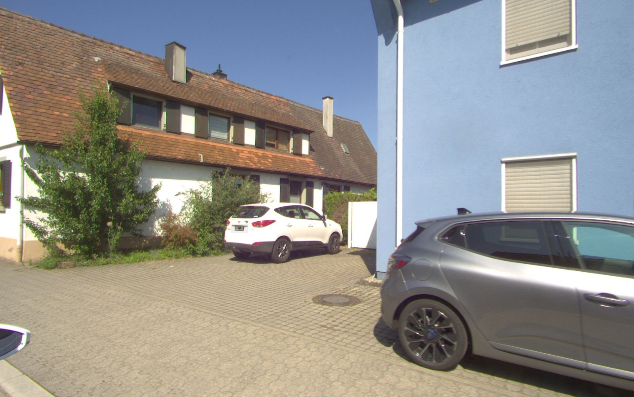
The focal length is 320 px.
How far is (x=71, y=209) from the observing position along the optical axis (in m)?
8.91

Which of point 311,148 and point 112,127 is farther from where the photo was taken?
point 311,148

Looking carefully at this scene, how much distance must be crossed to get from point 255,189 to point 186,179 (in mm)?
2474

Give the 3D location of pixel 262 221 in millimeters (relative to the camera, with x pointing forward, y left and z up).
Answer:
(8676, 1484, -443)

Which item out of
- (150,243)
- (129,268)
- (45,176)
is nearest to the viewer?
(129,268)

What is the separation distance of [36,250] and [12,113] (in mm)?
4111

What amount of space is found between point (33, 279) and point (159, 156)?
16.8 feet

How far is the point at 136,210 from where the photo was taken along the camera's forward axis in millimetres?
9438

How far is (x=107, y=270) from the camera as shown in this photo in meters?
7.57

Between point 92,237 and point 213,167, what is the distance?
4.65 m

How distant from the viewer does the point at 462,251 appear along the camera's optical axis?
2951mm

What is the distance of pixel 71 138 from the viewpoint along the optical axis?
9.35m

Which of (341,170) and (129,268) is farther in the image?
(341,170)

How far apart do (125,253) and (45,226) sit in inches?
78.4

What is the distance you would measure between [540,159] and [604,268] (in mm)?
2071

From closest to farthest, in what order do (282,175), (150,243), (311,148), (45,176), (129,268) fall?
(129,268) < (45,176) < (150,243) < (282,175) < (311,148)

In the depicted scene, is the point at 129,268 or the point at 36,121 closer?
the point at 129,268

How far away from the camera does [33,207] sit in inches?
348

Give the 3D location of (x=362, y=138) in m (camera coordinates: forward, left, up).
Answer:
(22.46, -3.15, 4.41)

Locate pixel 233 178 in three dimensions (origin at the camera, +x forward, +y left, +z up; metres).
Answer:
(10.75, 2.79, 0.82)

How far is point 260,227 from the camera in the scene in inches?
341

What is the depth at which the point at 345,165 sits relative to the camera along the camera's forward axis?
18713 millimetres

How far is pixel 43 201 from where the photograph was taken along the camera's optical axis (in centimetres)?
879
